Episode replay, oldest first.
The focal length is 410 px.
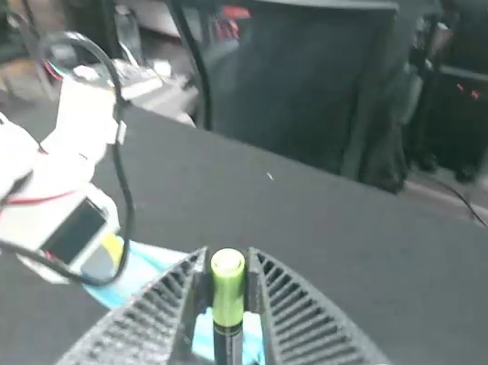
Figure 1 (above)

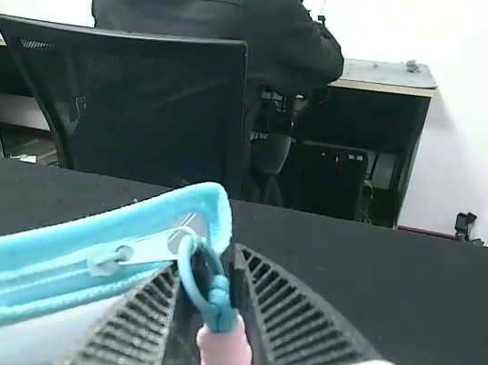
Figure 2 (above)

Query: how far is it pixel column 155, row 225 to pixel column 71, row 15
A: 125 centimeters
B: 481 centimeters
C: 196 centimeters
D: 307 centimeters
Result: C
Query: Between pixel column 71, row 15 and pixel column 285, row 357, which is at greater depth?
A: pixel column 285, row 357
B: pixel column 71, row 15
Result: B
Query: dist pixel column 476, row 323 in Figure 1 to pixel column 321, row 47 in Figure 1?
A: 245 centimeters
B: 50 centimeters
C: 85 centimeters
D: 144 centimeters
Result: B
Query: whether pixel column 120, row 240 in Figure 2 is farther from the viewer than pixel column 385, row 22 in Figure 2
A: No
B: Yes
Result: A
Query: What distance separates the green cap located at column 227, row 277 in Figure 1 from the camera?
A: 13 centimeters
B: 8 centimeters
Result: A
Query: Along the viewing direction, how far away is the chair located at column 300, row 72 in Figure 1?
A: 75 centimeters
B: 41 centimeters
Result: A
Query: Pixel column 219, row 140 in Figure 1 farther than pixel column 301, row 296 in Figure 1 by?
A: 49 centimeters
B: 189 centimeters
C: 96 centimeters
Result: A
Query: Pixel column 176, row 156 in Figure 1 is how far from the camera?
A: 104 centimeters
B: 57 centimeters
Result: B
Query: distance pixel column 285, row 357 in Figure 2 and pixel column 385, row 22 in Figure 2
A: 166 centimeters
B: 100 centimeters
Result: A
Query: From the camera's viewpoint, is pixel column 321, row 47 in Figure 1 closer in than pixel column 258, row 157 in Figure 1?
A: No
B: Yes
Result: A
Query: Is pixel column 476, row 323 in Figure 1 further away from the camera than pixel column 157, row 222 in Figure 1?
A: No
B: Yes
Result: A
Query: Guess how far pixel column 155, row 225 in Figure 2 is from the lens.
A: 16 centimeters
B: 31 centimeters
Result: A
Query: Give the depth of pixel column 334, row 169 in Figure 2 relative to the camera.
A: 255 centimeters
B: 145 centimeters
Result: B
